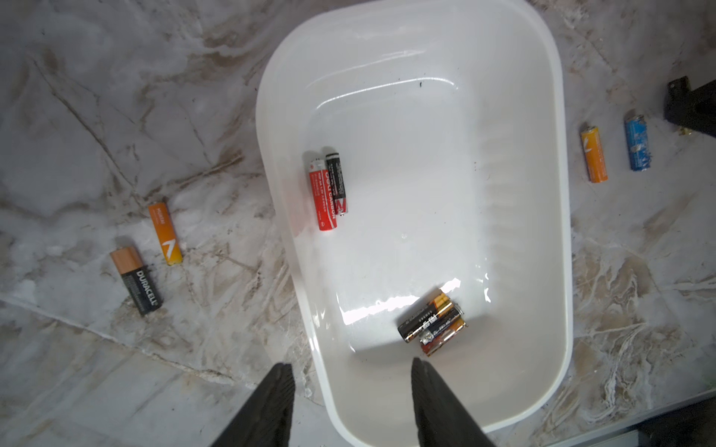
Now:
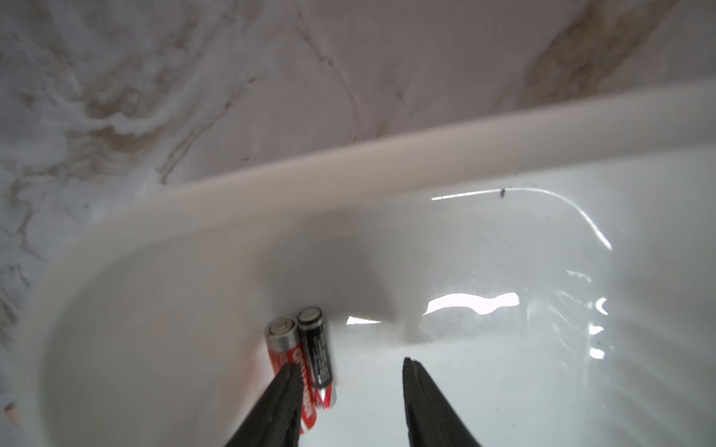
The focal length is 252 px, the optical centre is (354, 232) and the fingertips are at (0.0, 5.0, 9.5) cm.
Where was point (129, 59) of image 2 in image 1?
[234, 16]
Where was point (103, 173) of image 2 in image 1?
[208, 79]
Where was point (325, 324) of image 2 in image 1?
[340, 162]
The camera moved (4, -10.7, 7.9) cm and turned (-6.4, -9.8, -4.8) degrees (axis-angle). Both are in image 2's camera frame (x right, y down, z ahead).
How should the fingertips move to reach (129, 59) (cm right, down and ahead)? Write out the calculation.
Match in image 1: (234, 16)
Lens distortion: small
Corrected for the turn = (234, 16) rotated by (6.4, 9.8, 4.8) degrees = (293, -31)
Shift in x = 293 - 129 = 164 px
Pixels from centre = 293 - 354 = -61 px
Depth = (focal length * move right - pixels from centre * move ahead) / shift = (252 * 4 - (-61) * 7.9) / 164 = (1008 - (-481.9)) / 164 = 1489.9 / 164 = 9.1 cm
Right of the camera ~ -8.1 cm
Down from the camera ~ -5.9 cm
Offset = (right, down, depth) - fingertips = (-8.1, -5.9, 9.1) - (0.0, 5.0, 9.5) = (-8.1, -10.9, -0.4) cm
Between the fingers? no
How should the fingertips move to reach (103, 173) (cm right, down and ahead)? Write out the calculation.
Match in image 1: (208, 79)
Lens distortion: small
Corrected for the turn = (208, 79) rotated by (6.4, 9.8, 4.8) degrees = (266, 41)
Shift in x = 266 - 103 = 163 px
Pixels from centre = 266 - 354 = -88 px
Depth = (focal length * move right - pixels from centre * move ahead) / shift = (252 * 4 - (-88) * 7.9) / 163 = (1008 - (-695.2)) / 163 = 1703.2 / 163 = 10.4 cm
Right of the camera = (x - centre x) * depth / focal length = (103 - 354) * 10.4 / 252 = -10.4 cm
Down from the camera = (y - centre y) * depth / focal length = (173 - 232) * 10.4 / 252 = -2.4 cm
Offset = (right, down, depth) - fingertips = (-10.4, -2.4, 10.4) - (0.0, 5.0, 9.5) = (-10.4, -7.4, 0.9) cm
Between the fingers? no
